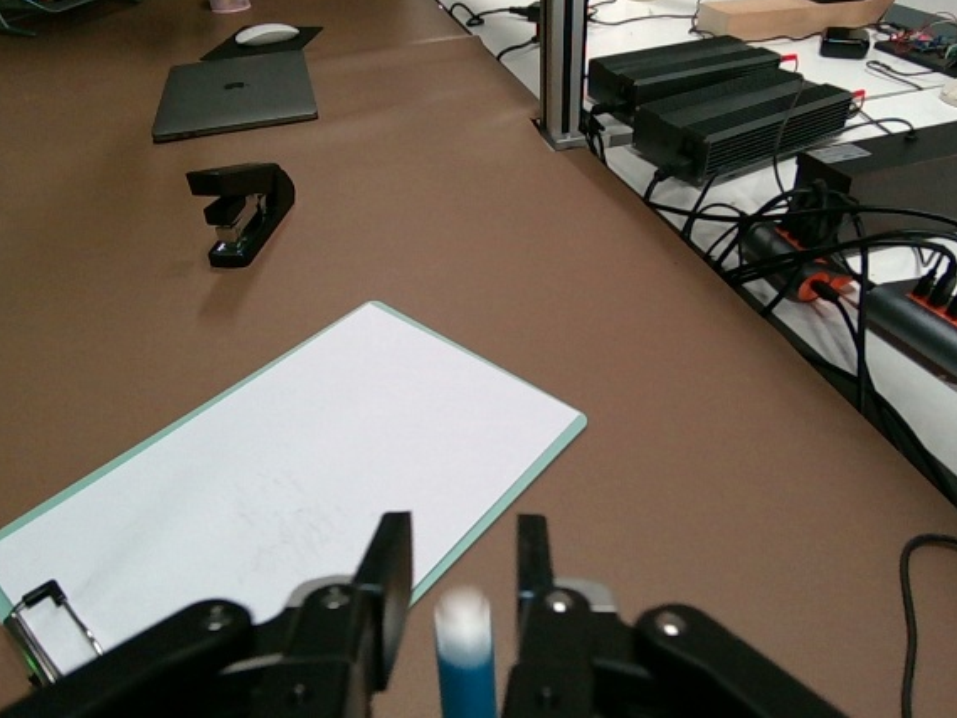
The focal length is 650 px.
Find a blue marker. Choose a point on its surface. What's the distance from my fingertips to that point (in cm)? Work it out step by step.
Where the fingertips would meet: at (467, 554), depth ≈ 16.4 cm
Blue marker: at (459, 646), depth ≈ 15.5 cm
Ahead = object depth − fingertip depth = 15.5 − 16.4 = -0.9 cm
Right of the fingertips ≈ -0.1 cm
Down from the fingertips ≈ 1.9 cm
Total distance = √(ahead² + right² + down²) = √((-0.9)² + (-0.1)² + 1.9²) = 2.1 cm
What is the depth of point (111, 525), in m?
0.378
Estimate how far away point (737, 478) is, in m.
0.398
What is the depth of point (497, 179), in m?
0.727
